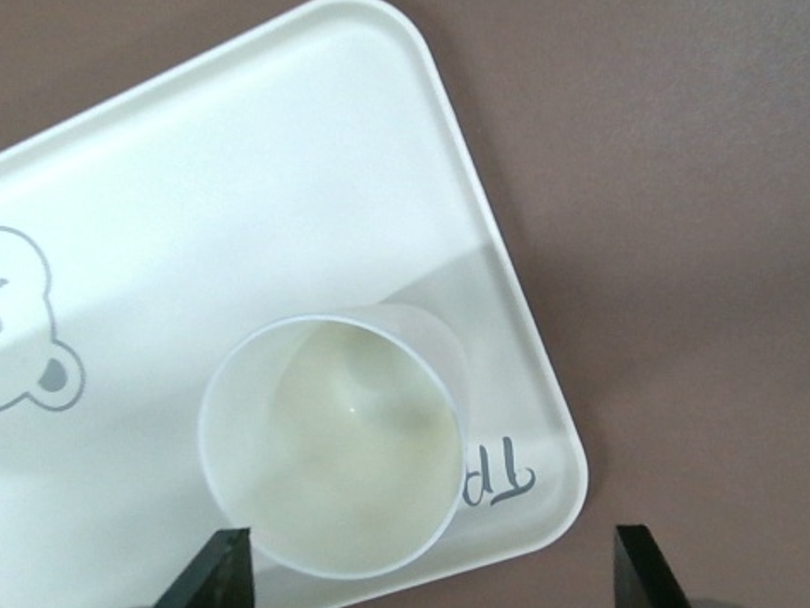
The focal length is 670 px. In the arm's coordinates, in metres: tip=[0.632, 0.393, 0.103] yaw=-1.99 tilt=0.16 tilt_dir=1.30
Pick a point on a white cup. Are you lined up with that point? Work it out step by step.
White cup: pixel (333, 410)
Going straight down, the gripper lands at: (457, 485)
Offset right in the picture ~ -0.064 m
Offset up in the picture ~ 0.000 m
Picture right, in the arm's axes = (cos(yaw), sin(yaw)) = (cos(-1.99), sin(-1.99)) = (-0.407, -0.913)
Picture up, in the arm's axes = (-sin(yaw), cos(yaw)) = (0.913, -0.407)
Move = offset right * picture right + offset up * picture up = -0.064 * (-0.407, -0.913) + 0.000 * (0.913, -0.407) = (0.026, 0.058) m
New position = tip + move = (0.632, 0.393) + (0.026, 0.058) = (0.658, 0.451) m
Length of the move = sqrt(0.026**2 + 0.058**2) = 0.064 m
Lined up (within 0.02 m)? 0.064 >= 0.02, so no
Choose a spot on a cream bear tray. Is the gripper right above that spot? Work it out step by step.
Cream bear tray: pixel (288, 173)
Going straight down, the gripper lands at: (457, 485)
Offset right in the picture ~ -0.078 m
Offset up in the picture ~ 0.096 m
Picture right, in the arm's axes = (cos(yaw), sin(yaw)) = (cos(-1.99), sin(-1.99)) = (-0.407, -0.913)
Picture up, in the arm's axes = (-sin(yaw), cos(yaw)) = (0.913, -0.407)
Move = offset right * picture right + offset up * picture up = -0.078 * (-0.407, -0.913) + 0.096 * (0.913, -0.407) = (0.119, 0.032) m
New position = tip + move = (0.632, 0.393) + (0.119, 0.032) = (0.751, 0.425) m
Length of the move = sqrt(0.119**2 + 0.032**2) = 0.123 m
Lined up (within 0.02 m)? 0.123 >= 0.02, so no
